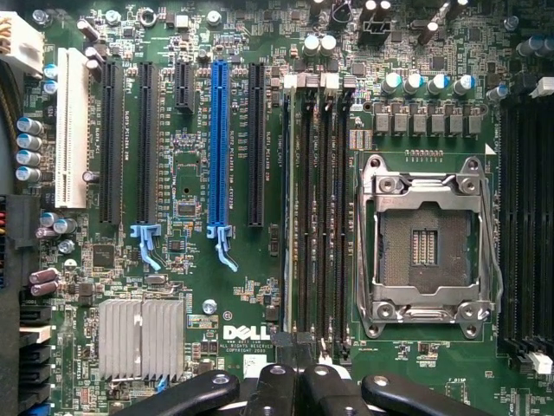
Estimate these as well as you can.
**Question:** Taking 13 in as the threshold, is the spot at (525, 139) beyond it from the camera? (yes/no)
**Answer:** No

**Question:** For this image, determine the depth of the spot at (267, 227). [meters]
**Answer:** 0.195 m

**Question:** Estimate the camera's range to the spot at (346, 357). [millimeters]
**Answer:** 183 mm

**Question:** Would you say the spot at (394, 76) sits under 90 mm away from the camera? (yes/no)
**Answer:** No

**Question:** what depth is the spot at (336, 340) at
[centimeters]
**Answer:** 19.1 cm

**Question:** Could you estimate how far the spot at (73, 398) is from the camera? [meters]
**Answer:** 0.194 m

